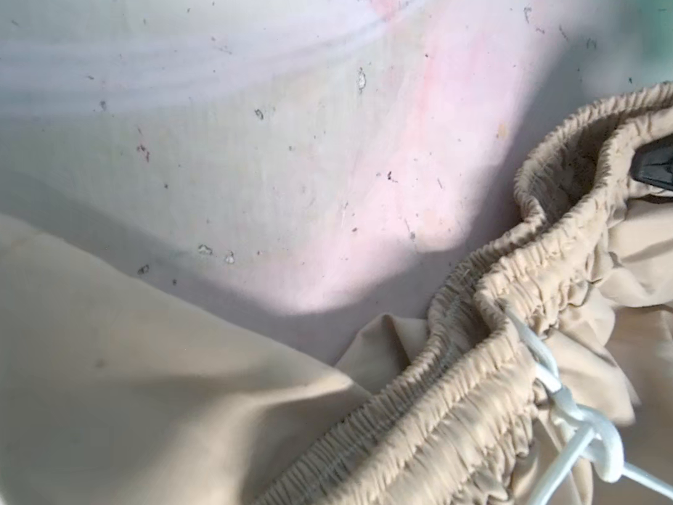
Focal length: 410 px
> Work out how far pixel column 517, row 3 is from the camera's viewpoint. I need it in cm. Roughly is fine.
Around 23cm.
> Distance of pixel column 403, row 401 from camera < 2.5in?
Nope.
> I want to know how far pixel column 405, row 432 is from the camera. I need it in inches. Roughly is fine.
Around 5in.
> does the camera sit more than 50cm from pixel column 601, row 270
Nope.
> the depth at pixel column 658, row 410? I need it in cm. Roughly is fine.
Around 25cm.
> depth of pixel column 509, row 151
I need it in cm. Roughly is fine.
Around 23cm.
